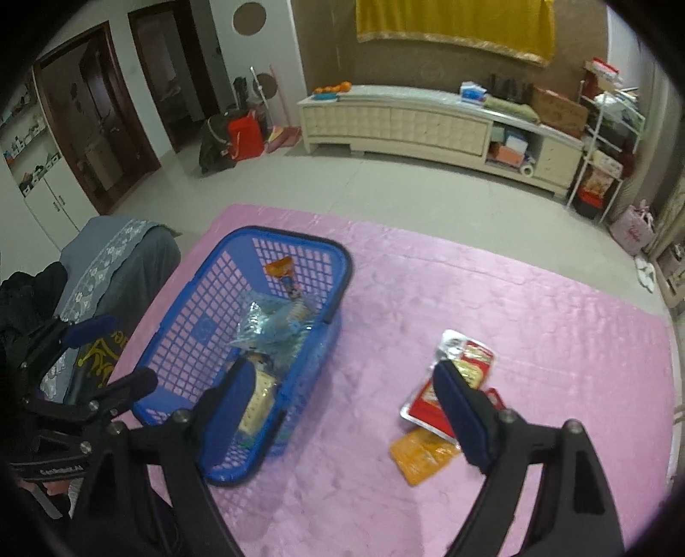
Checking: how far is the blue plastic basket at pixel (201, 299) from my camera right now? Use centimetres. 29 centimetres.
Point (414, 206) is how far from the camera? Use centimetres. 117 centimetres.
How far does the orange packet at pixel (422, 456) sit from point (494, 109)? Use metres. 1.52 metres.
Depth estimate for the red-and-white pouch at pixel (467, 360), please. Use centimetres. 30 centimetres.
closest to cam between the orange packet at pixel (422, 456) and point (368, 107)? The orange packet at pixel (422, 456).
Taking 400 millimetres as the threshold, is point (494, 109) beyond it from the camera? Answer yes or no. Yes.
